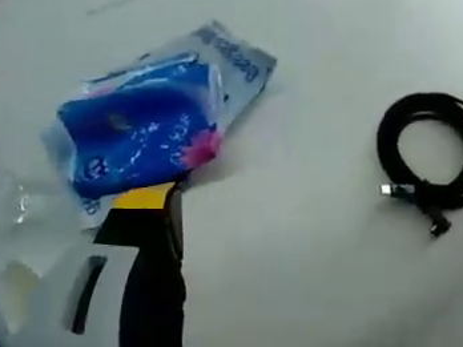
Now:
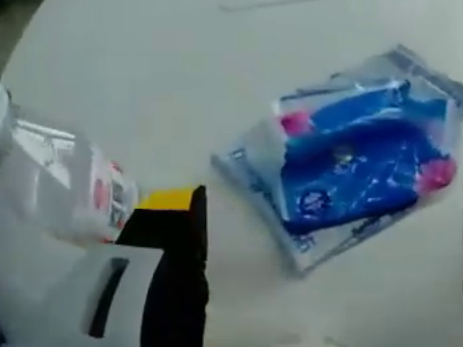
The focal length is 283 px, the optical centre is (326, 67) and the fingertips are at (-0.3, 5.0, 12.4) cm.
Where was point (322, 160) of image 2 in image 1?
[102, 130]
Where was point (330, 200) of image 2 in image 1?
[105, 166]
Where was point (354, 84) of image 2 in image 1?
[149, 62]
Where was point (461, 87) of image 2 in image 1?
[260, 54]
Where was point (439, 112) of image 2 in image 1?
[204, 79]
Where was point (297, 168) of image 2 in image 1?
[84, 138]
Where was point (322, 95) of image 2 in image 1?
[123, 74]
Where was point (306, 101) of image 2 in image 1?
[110, 81]
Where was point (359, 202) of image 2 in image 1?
[128, 170]
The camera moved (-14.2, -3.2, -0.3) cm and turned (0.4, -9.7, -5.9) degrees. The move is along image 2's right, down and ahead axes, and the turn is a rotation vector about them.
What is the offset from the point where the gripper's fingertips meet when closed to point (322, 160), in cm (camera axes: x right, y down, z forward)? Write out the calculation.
In image 1: (102, 130)
Lens distortion: too large to triangulate
Depth ≈ 19.0 cm
Right of the camera ≈ -0.3 cm
Down from the camera ≈ 6.5 cm
Offset = (right, down, depth) - fingertips = (-0.3, 6.5, 19.0) - (-0.3, 5.0, 12.4) = (0.0, 1.5, 6.6) cm
Between the fingers? no
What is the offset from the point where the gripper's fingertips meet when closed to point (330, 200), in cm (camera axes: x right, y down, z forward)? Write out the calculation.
In image 1: (105, 166)
Lens distortion: too large to triangulate
Depth ≈ 17.7 cm
Right of the camera ≈ 0.2 cm
Down from the camera ≈ 9.0 cm
Offset = (right, down, depth) - fingertips = (0.2, 9.0, 17.7) - (-0.3, 5.0, 12.4) = (0.5, 4.0, 5.3) cm
Between the fingers? no
